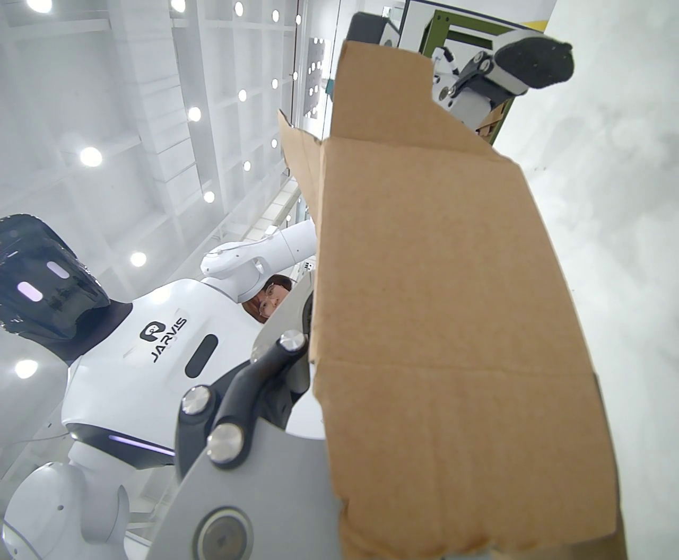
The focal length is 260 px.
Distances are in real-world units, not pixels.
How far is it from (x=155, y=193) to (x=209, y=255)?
4.872 metres

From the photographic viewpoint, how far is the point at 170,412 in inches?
13.14

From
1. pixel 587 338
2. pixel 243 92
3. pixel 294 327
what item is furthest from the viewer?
pixel 243 92

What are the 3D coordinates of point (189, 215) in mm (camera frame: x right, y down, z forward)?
(-2758, -1074, 4966)

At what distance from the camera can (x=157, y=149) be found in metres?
4.062

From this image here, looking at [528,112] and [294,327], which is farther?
[528,112]

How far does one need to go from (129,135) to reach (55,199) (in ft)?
4.593

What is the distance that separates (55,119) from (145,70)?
4.700ft

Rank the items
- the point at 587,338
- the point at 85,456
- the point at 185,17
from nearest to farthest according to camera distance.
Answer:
the point at 587,338 → the point at 85,456 → the point at 185,17

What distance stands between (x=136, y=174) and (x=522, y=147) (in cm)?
517.1

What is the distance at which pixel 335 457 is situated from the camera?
0.165 feet

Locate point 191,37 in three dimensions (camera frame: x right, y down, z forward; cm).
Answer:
(-222.5, -377.4, 385.0)

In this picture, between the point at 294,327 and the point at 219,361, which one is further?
the point at 219,361

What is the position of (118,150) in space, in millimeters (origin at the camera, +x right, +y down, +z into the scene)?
(-3146, -1790, 3641)

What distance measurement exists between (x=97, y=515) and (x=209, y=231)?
5.770 meters

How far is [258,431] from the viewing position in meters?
0.061

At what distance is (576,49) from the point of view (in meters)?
0.302

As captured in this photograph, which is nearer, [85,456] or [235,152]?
[85,456]

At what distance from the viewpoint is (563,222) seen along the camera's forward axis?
0.299m

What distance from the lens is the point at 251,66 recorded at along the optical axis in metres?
5.093

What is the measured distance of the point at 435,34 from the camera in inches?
28.03

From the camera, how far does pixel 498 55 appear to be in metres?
0.160

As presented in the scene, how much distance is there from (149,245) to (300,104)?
16.686 ft
